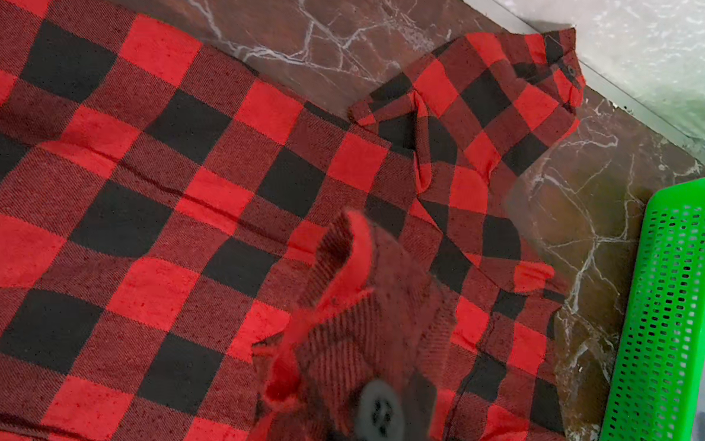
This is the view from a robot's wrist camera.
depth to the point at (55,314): 265 mm.
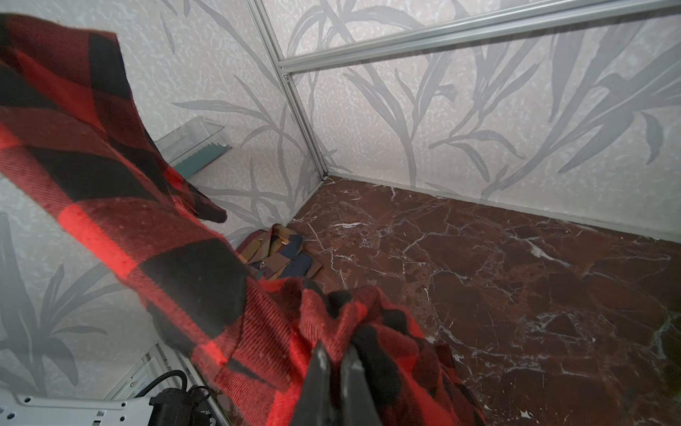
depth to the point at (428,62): 529 mm.
